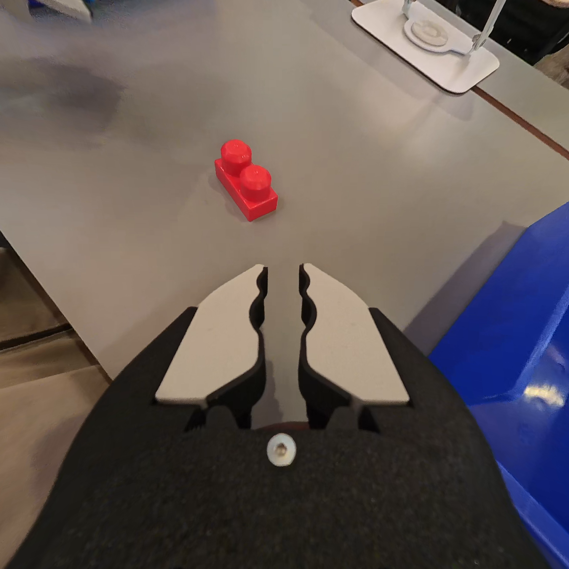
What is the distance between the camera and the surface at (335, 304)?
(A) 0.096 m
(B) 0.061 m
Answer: A
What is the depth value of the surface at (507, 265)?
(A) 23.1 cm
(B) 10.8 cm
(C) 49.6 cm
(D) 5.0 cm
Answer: A
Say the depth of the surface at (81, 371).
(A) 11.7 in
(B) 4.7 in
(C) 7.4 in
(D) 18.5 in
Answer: C
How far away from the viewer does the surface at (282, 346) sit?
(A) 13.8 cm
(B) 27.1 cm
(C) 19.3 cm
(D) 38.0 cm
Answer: C
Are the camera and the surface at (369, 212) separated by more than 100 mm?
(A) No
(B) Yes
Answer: B
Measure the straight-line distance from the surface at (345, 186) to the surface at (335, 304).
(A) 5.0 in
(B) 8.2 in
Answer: B
